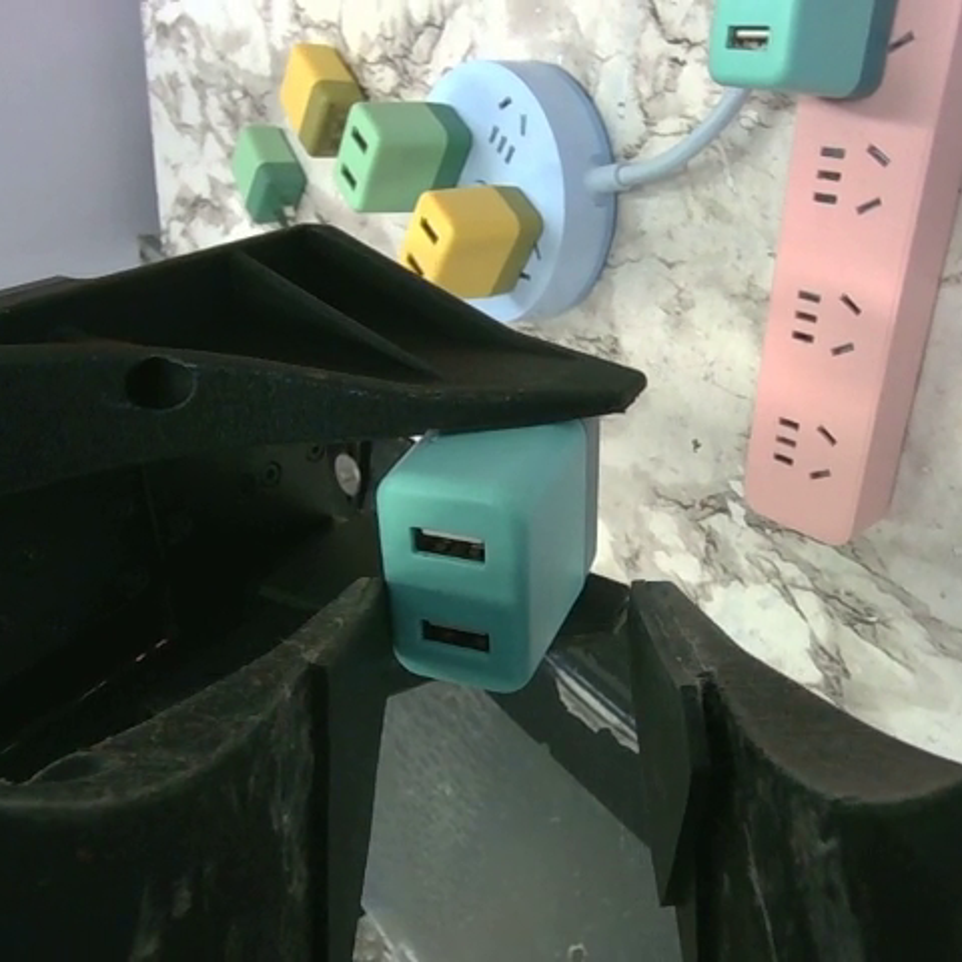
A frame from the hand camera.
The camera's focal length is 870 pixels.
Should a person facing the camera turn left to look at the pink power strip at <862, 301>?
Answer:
yes
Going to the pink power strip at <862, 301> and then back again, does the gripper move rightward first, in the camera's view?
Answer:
yes
